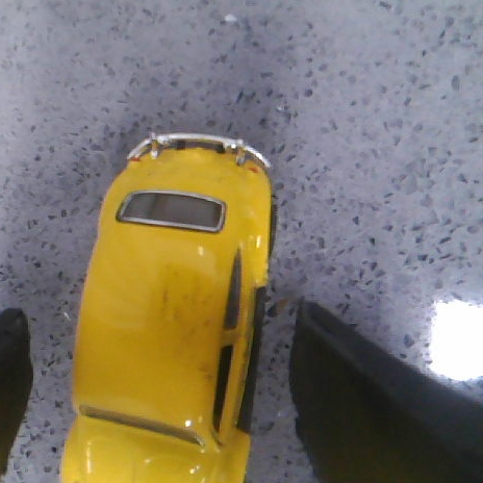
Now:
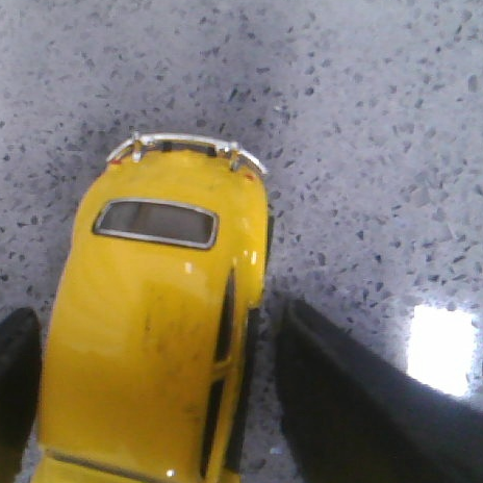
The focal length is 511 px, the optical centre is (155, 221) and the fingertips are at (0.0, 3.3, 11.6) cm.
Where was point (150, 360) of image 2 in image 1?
[168, 326]
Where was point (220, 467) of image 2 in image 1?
[231, 424]
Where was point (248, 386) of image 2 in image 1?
[256, 356]
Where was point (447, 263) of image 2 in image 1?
[434, 244]
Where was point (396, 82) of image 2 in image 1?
[386, 83]
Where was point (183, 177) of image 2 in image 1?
[195, 171]
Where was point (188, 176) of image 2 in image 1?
[200, 170]
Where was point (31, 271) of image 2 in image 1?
[61, 258]
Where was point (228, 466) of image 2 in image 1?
[239, 426]
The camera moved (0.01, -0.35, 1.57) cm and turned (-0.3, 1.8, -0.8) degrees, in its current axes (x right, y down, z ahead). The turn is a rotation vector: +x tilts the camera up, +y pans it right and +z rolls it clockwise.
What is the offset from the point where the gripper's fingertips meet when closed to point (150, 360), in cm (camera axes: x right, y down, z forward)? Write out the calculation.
In image 1: (168, 326)
Lens distortion: small
With the camera's turn undone = (168, 326) rotated by (0.3, -1.8, 0.8) degrees = (150, 323)
Shift in y = 323 − 360 = -37 px
Pixels from centre = 323 − 221 = 102 px
Depth = (focal length × move down − pixels from centre × move ahead) ÷ shift = (511 × (-0.35) − 102 × 1.57) ÷ (-37) = (-178.85 − 160.14) ÷ (-37) = -338.99 ÷ (-37) = 9.2 cm
Right of the camera = (x − centre x) × depth ÷ focal length = (150 − 155) × 9.2 ÷ 511 = -0.1 cm
Down from the camera = (y − centre y) × depth ÷ focal length = (360 − 221) × 9.2 ÷ 511 = 2.5 cm
Offset = (right, down, depth) − fingertips = (-0.1, 2.5, 9.2) − (0.0, 3.3, 11.6) = (-0.1, -0.8, -2.4) cm
Would closing now pinch that exact spot? maybe
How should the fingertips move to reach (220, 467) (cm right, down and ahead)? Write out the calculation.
In image 1: (231, 424)
Lens distortion: small
With the camera's turn undone = (231, 424) rotated by (0.3, -1.8, 0.8) degrees = (212, 421)
Shift in y = 421 − 467 = -46 px
Pixels from centre = 421 − 221 = 200 px
Depth = (focal length × move down − pixels from centre × move ahead) ÷ shift = (511 × (-0.35) − 200 × 1.57) ÷ (-46) = (-178.85 − 314) ÷ (-46) = -492.85 ÷ (-46) = 10.7 cm
Right of the camera = (x − centre x) × depth ÷ focal length = (220 − 155) × 10.7 ÷ 511 = 1.4 cm
Down from the camera = (y − centre y) × depth ÷ focal length = (467 − 221) × 10.7 ÷ 511 = 5.2 cm
Offset = (right, down, depth) − fingertips = (1.4, 5.2, 10.7) − (0.0, 3.3, 11.6) = (1.4, 1.9, -0.9) cm
Would closing now pinch that exact spot? maybe
